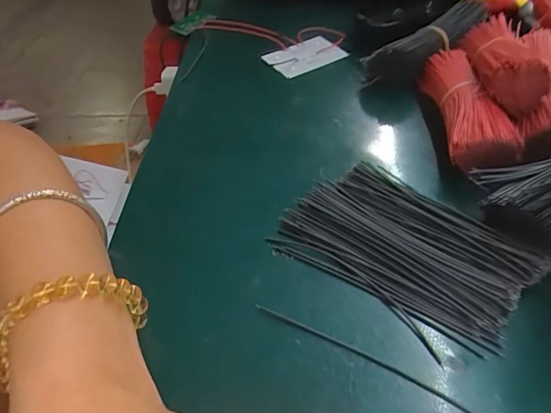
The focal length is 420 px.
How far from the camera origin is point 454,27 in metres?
0.370

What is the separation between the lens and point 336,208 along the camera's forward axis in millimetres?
250

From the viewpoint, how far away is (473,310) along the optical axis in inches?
8.10

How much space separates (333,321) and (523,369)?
0.086 m

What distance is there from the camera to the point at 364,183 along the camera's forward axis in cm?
26.1

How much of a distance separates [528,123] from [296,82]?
0.187m

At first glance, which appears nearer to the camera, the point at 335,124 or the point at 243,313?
the point at 243,313

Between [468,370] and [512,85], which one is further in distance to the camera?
[512,85]

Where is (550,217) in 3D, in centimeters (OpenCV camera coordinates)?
(14.1, 0.6, 21.8)

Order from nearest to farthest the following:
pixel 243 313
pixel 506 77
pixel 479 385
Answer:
pixel 479 385
pixel 243 313
pixel 506 77

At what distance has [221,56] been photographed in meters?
0.395

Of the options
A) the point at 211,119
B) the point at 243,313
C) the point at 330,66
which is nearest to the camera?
the point at 243,313

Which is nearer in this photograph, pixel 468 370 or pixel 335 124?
pixel 468 370

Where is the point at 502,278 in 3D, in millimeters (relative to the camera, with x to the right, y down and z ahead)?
(115, 36, 213)

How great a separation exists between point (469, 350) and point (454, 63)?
9.25 inches

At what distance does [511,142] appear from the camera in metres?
0.257

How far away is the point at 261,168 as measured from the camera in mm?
294

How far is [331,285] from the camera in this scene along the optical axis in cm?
22.1

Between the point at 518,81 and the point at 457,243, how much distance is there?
0.119 m

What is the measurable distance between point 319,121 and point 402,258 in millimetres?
142

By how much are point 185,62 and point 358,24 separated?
6.44 inches

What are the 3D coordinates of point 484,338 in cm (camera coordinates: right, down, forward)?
(9.8, 6.1, 19.8)

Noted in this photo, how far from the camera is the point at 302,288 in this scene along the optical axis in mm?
220
